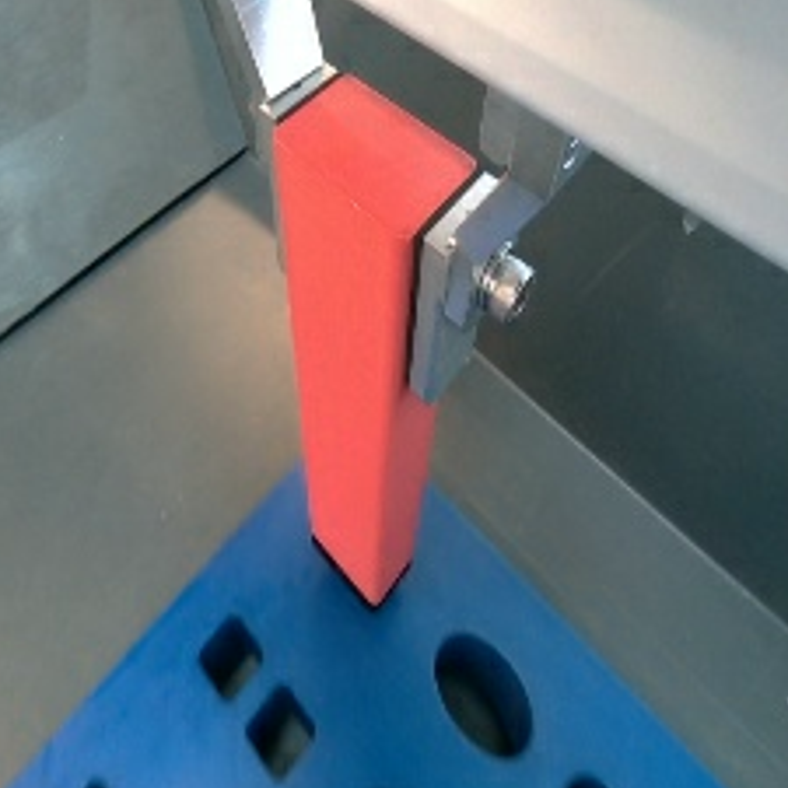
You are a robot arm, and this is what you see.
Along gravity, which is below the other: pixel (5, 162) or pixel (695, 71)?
Pixel (5, 162).
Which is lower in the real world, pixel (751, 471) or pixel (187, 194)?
Pixel (187, 194).
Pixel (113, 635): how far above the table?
0.0 cm.
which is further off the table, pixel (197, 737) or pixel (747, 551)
Pixel (197, 737).
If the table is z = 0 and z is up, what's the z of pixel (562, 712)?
5.0 cm.
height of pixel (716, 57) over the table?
25.8 cm.
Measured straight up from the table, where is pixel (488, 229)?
21.9 cm.
